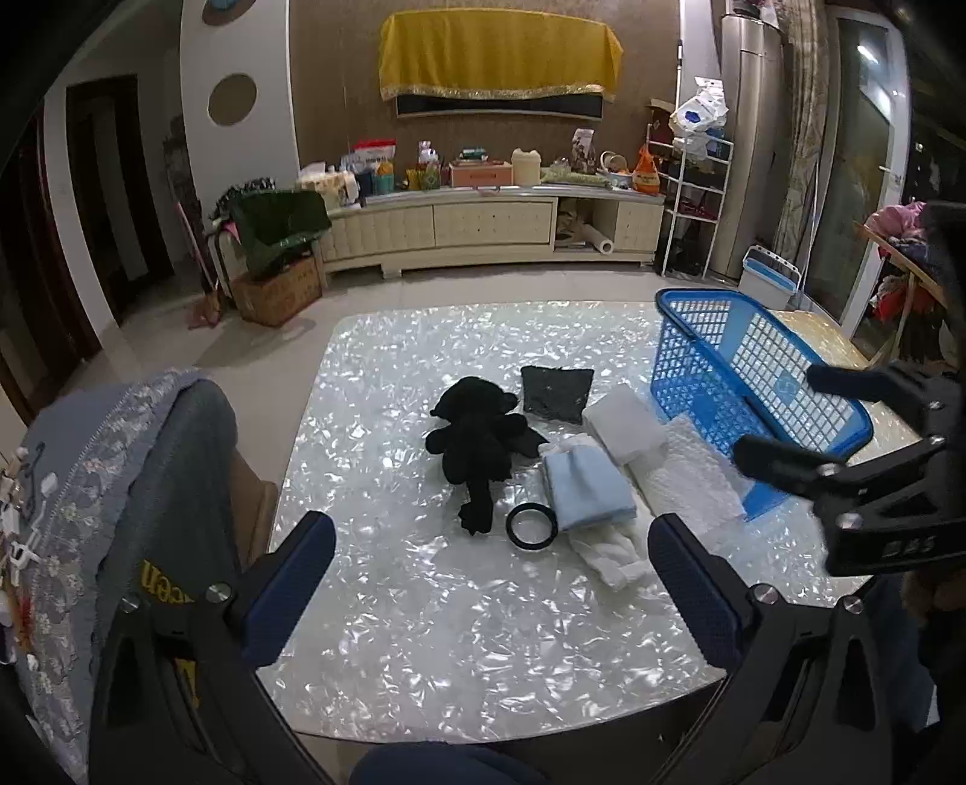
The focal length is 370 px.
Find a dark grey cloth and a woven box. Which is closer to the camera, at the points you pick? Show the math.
Dark grey cloth: at (557, 393), depth: about 43.4 cm
Woven box: at (278, 290), depth: about 130.8 cm
Comparison: 43.4 < 130.8
Answer: dark grey cloth
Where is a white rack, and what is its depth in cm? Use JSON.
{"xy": [695, 206], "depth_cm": 160.1}
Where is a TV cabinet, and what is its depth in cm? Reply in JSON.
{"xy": [483, 224], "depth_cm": 153.4}
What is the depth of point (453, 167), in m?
1.324
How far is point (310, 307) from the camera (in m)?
1.496
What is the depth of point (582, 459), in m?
0.339
